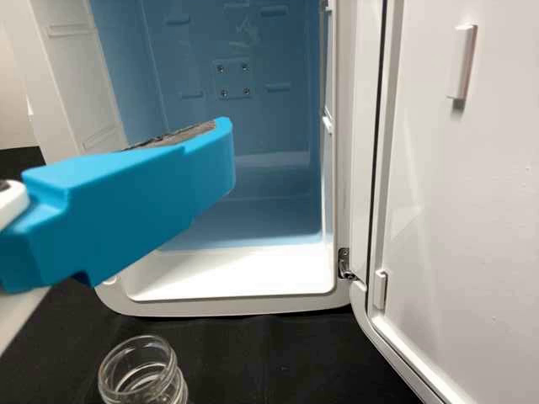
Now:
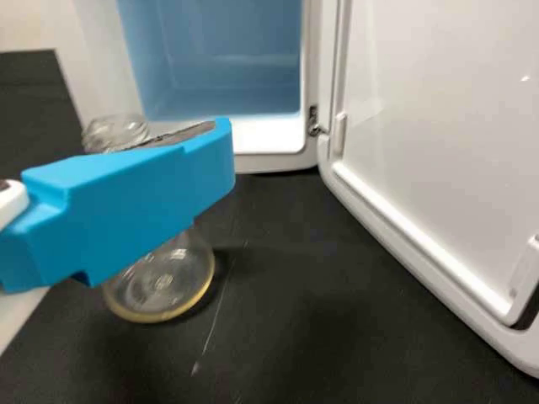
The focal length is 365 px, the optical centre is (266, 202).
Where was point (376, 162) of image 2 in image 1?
[434, 337]
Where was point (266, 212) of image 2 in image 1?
[300, 377]
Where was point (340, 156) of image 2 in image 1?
[382, 311]
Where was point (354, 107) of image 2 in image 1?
[399, 268]
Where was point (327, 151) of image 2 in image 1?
[364, 302]
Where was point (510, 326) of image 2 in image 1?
out of view
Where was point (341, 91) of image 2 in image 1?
[380, 248]
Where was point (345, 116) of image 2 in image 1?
[386, 275]
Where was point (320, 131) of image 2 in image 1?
[354, 278]
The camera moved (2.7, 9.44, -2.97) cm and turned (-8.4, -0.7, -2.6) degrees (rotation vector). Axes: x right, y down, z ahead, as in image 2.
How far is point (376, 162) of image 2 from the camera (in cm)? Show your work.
In image 1: (434, 337)
Lens distortion: small
Without the rotation = (434, 337) rotated by (8.4, 0.7, 2.6) degrees = (427, 287)
Shift in y = 287 − 162 = 125 px
Pixels from centre = 287 − 202 = 85 px
Depth = (focal length × move down − pixels from centre × move ahead) ÷ shift = (365 × 9.44 − 85 × (-2.97)) ÷ 125 = (3445.6 − (-252.45)) ÷ 125 = 3698.05 ÷ 125 = 29.6 cm
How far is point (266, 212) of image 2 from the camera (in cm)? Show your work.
In image 1: (300, 377)
Lens distortion: small
Without the rotation = (300, 377) rotated by (8.4, 0.7, 2.6) degrees = (296, 317)
Shift in y = 317 − 212 = 105 px
Pixels from centre = 317 − 202 = 115 px
Depth = (focal length × move down − pixels from centre × move ahead) ÷ shift = (365 × 9.44 − 115 × (-2.97)) ÷ 105 = (3445.6 − (-341.55)) ÷ 105 = 3787.15 ÷ 105 = 36.1 cm
